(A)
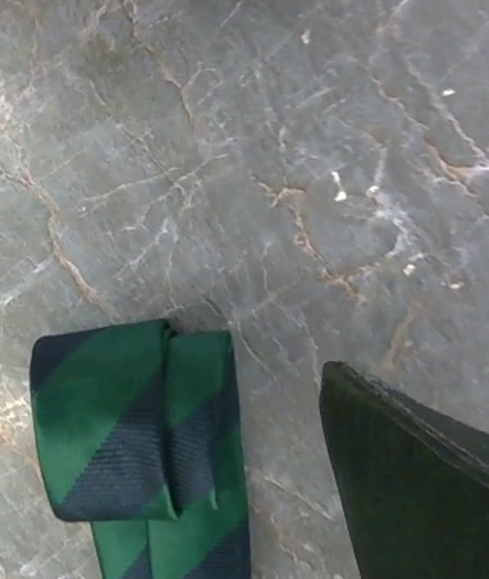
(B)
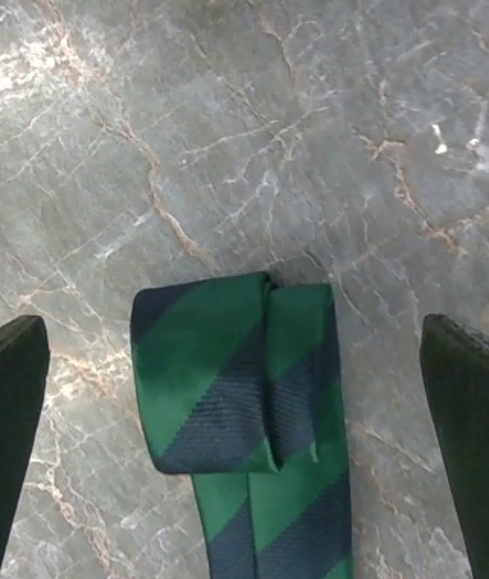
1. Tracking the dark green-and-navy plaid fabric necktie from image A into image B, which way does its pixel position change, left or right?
right
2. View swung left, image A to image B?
yes
